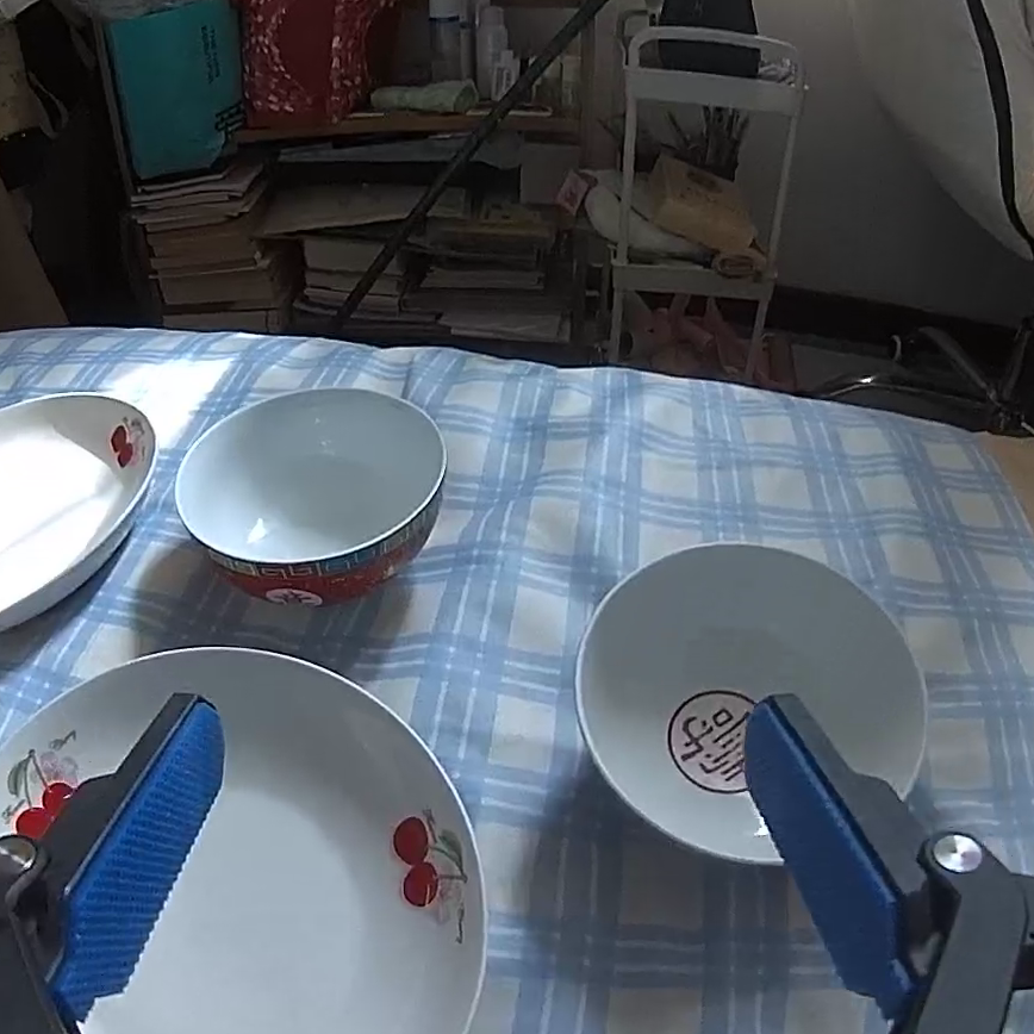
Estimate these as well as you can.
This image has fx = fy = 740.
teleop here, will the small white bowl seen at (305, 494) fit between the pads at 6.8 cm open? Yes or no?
No
